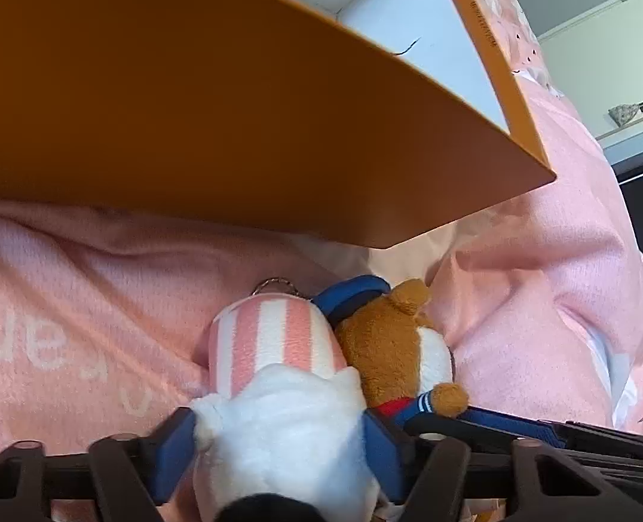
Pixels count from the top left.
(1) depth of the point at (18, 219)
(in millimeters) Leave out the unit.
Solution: 123
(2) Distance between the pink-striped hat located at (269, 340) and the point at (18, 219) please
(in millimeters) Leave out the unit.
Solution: 94
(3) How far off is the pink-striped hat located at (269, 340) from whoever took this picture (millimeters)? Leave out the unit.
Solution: 143
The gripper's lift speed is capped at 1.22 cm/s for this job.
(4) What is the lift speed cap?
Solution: 1.22 cm/s
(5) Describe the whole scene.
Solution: A gripper is closing around a white plush toy with a pink-and-white striped top, next to a brown plush toy with blue and red details. They lie on soft pink bedding. An open orange-brown box with a pale interior is above them in the view.
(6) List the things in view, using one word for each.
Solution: Box, plushies, blanket, gripper, keyring
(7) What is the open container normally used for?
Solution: Holding or storing things
